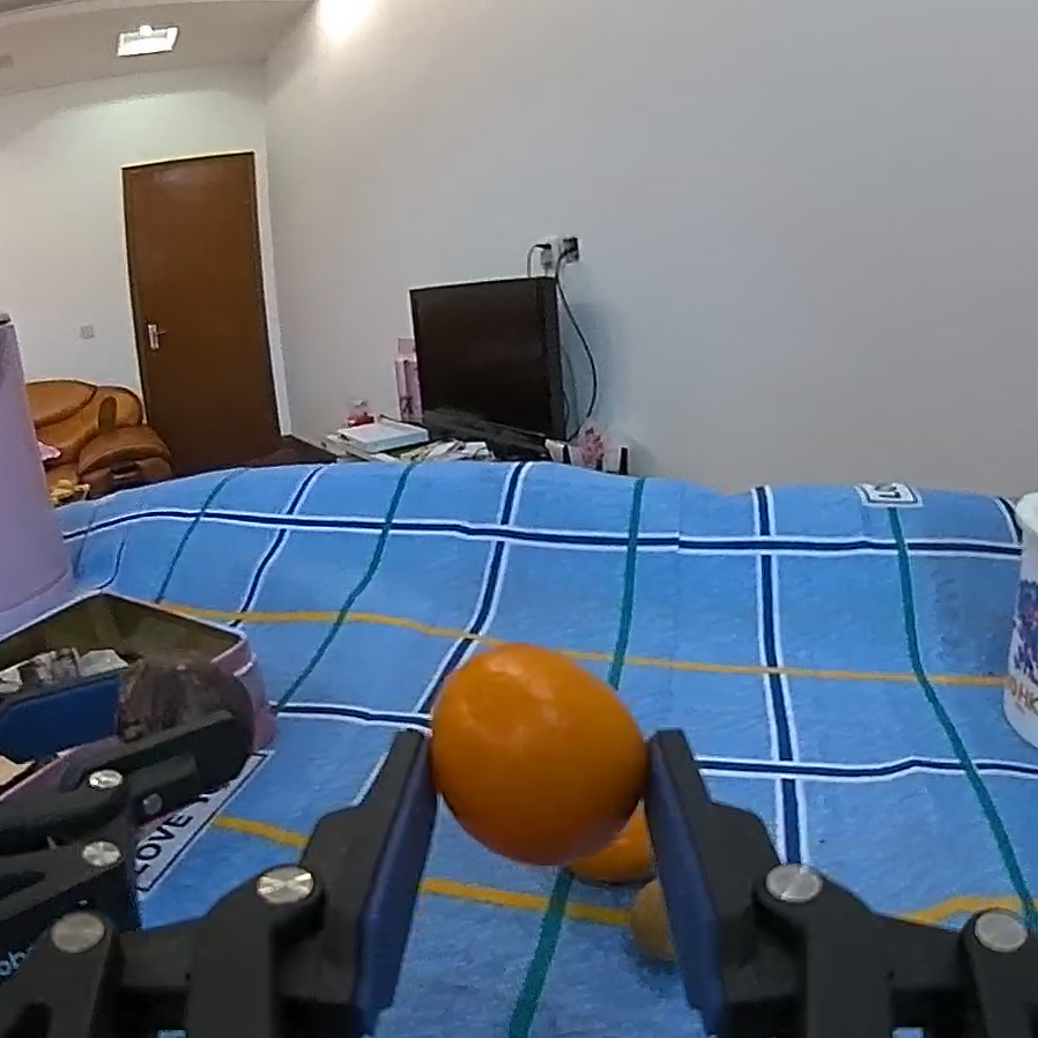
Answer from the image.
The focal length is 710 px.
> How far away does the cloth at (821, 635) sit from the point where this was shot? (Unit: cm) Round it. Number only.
34
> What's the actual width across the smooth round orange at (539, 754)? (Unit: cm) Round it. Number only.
4
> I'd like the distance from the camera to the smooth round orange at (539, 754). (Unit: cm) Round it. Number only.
10
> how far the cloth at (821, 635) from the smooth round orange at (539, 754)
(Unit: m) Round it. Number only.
0.28
